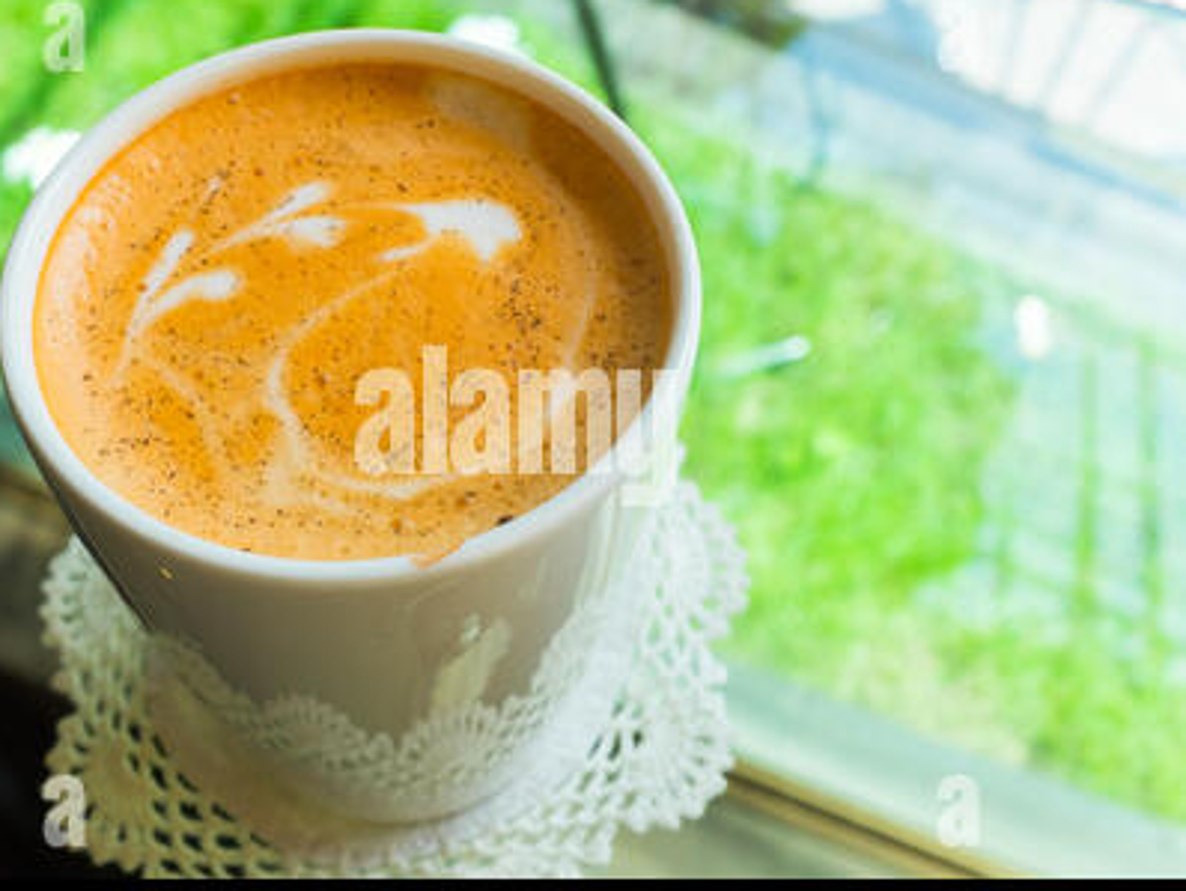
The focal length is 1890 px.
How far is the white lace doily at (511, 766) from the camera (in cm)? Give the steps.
Endpoints: (54, 740), (725, 673)
True size ~ 10.2 cm
Apparent size = sqrt((725 - 54)**2 + (740 - 673)**2) = 674 px
Distance from the camera = focal length * true size / apparent size = 1890 * 10.2 / 674 = 28.6 cm
